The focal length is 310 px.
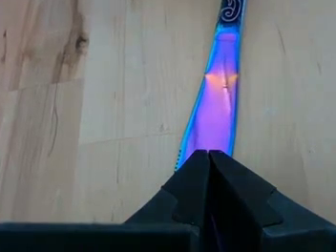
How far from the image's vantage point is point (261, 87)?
108 millimetres

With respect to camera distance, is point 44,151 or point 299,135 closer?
point 299,135

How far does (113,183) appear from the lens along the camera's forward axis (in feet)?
0.372

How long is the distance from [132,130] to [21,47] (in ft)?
0.252

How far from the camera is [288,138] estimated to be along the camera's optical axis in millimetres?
100

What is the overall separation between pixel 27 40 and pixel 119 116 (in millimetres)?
68

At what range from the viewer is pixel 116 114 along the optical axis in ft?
0.396

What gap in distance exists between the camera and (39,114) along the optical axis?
0.133 metres

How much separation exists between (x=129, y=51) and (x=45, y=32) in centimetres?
4.9

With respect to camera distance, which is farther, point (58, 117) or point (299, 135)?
point (58, 117)

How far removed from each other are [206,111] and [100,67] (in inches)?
2.02

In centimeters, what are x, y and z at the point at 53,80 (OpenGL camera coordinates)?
(-5.1, 2.0, -13.7)

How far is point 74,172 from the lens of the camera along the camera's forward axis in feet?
0.389

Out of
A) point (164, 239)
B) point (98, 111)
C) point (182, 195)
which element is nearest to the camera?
point (164, 239)

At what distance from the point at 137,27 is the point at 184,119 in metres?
0.048

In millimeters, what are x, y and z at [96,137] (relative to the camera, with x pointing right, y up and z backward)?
(-28, -4, -121)

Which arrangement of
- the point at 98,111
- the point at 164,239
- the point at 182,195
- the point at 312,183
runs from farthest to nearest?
the point at 98,111 → the point at 312,183 → the point at 182,195 → the point at 164,239

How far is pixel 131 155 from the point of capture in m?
0.114

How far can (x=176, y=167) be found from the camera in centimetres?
10.6

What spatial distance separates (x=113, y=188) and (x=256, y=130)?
0.179 ft

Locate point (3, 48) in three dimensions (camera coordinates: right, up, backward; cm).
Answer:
(-8.1, 3.9, -15.2)

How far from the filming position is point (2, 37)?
0.155 m
